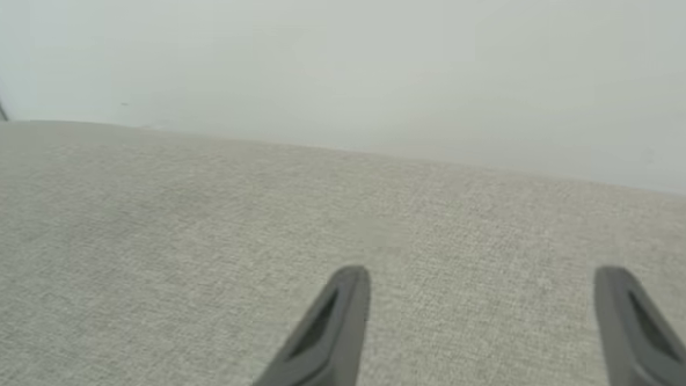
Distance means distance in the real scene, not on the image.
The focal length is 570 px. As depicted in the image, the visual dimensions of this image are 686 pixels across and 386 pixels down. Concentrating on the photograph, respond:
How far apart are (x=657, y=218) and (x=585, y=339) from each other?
110 mm

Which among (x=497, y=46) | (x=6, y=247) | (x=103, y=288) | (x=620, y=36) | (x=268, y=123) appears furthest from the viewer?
(x=268, y=123)

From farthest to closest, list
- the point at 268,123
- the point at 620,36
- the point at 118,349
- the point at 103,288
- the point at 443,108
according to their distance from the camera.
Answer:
the point at 268,123
the point at 443,108
the point at 620,36
the point at 103,288
the point at 118,349

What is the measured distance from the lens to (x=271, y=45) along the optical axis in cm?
62.7

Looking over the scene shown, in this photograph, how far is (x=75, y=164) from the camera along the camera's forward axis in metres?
0.450

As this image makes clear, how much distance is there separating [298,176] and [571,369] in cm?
23.1

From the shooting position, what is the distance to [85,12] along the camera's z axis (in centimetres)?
75.7

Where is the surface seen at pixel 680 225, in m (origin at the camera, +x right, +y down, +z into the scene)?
(0.169, 0.015, 0.258)

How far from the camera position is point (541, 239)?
26.2cm

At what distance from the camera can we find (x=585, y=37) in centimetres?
44.5

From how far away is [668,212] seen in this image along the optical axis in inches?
10.71

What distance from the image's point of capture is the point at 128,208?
36.0cm

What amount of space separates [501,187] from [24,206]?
28.7 cm

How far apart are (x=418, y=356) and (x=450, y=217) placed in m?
0.105

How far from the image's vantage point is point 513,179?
0.340 meters

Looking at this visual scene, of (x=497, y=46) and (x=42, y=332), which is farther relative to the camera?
(x=497, y=46)

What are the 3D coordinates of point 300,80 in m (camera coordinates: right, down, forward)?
(-0.040, -0.116, 0.628)

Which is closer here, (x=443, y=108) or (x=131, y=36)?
(x=443, y=108)

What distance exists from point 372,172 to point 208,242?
115mm

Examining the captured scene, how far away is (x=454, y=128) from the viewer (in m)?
0.550

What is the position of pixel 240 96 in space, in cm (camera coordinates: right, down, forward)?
(-10.9, -10.6, 68.7)

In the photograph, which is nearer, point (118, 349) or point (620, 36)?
point (118, 349)

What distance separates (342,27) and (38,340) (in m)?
0.399
